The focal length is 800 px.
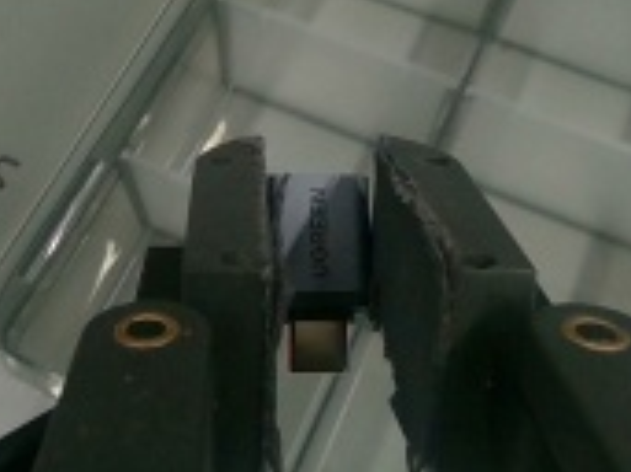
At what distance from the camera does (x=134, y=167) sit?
0.178m

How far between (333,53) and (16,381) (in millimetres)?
114

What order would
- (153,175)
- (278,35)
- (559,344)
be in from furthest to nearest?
(278,35)
(153,175)
(559,344)

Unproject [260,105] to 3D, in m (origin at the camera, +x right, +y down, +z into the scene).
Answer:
(-0.016, -0.038, 0.228)

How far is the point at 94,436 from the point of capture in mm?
58

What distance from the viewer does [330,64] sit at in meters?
0.199

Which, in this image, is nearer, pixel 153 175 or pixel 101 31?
pixel 153 175

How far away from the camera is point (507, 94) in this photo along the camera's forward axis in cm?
23.4

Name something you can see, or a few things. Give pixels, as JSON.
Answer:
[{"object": "small dark USB stick", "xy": [319, 256]}]

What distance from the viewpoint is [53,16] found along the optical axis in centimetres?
23.4

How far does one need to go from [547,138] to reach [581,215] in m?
0.033

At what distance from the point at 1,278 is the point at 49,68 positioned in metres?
0.074

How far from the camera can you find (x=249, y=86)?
0.738ft

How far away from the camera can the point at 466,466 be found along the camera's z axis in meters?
0.082

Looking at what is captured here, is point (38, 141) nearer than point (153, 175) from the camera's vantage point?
No

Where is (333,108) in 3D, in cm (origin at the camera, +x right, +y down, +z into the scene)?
(0.5, -3.5, 21.8)

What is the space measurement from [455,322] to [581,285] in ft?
0.482

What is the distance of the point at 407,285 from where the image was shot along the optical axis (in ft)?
0.286
